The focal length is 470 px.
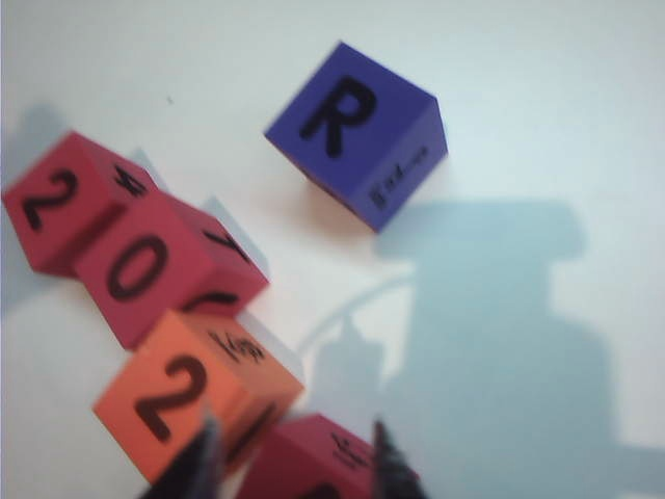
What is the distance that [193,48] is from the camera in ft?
0.931

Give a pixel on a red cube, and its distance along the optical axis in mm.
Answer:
(312,463), 156 mm

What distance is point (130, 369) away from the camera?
0.185m

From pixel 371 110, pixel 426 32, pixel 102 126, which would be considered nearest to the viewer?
pixel 371 110

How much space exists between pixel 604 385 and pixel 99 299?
20.3cm

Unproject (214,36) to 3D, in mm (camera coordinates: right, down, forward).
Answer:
(-73, -125, 281)

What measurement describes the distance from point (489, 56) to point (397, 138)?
87mm

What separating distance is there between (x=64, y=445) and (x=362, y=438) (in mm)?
160

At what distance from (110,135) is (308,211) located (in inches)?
5.63

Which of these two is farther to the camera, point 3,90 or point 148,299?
point 3,90

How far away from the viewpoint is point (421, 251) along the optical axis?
21.3cm

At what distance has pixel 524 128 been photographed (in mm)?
211

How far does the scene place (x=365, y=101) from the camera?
18.2cm

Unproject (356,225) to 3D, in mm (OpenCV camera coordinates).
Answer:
(9, -11, 225)

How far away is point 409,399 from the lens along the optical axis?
20.0 centimetres

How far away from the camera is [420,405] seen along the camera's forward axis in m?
0.198

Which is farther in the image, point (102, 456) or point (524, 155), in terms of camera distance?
point (102, 456)

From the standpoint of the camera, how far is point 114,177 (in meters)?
0.227
